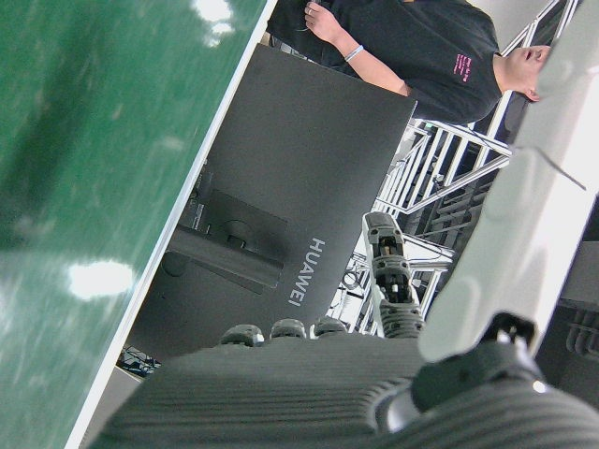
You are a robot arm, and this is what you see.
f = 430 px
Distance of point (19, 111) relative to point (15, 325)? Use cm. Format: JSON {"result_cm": 7.6}
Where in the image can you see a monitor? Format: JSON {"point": [281, 216]}
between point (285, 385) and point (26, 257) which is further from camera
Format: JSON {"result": "point (26, 257)"}
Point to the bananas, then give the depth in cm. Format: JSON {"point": null, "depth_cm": null}
